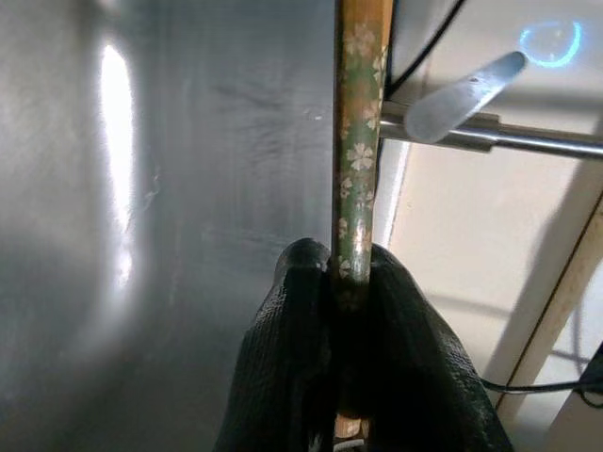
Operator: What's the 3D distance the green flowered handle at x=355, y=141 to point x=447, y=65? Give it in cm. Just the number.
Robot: 28.3
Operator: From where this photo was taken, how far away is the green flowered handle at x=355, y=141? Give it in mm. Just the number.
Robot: 68
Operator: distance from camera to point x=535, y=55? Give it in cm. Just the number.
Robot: 28.8
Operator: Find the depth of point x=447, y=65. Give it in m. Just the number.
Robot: 0.304
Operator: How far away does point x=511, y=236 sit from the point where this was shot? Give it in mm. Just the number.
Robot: 345
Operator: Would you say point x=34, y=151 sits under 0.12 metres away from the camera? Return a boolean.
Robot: false
